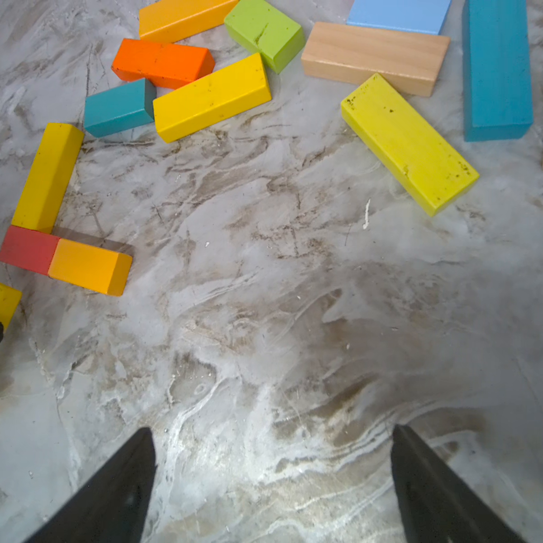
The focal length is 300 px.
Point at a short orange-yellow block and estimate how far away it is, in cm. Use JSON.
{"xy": [95, 268], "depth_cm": 22.2}
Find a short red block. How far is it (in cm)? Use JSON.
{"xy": [29, 247], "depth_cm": 24.4}
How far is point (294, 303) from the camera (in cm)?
19.3
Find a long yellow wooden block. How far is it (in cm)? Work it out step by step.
Pixel: (53, 164)
Edges: (30, 229), (67, 124)
Apparent size = √((67 − 30)² + (229 − 124)²) = 111 px
Physical size ≈ 8.9 cm
Distance = focal length × physical size / apparent size = 300 × 8.9 / 111 = 24.1 cm
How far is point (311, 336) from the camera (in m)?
0.187
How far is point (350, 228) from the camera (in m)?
0.193
